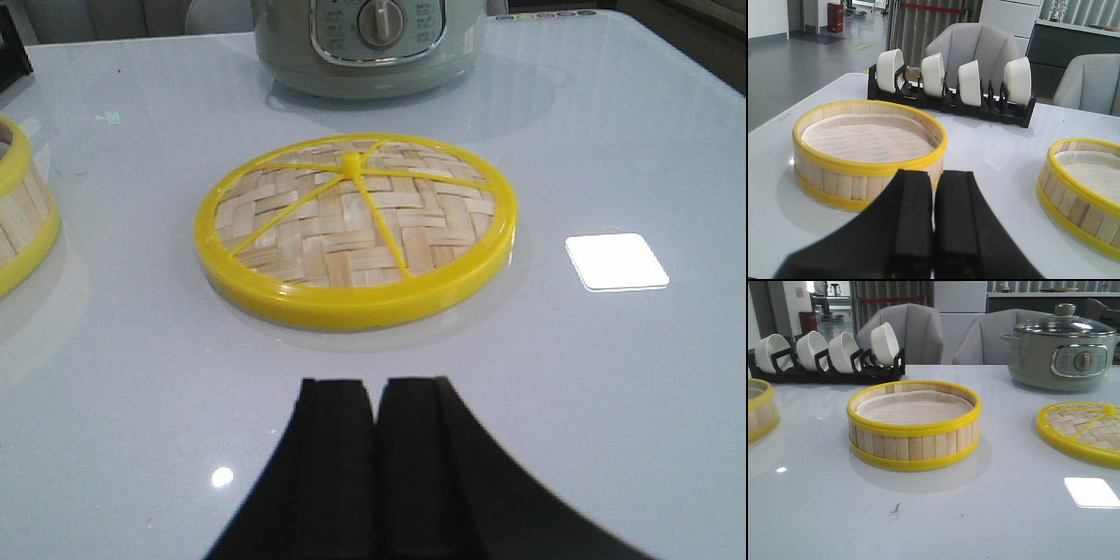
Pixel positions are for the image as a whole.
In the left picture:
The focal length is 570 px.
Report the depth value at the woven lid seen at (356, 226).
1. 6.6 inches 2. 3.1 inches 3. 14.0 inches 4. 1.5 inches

3. 14.0 inches

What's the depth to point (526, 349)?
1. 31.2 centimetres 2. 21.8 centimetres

1. 31.2 centimetres

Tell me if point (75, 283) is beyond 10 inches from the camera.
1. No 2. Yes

2. Yes

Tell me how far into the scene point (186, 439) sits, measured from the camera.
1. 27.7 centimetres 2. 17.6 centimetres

1. 27.7 centimetres

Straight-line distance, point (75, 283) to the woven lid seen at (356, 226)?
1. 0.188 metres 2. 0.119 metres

1. 0.188 metres

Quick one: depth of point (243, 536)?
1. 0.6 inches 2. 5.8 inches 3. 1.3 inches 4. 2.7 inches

4. 2.7 inches

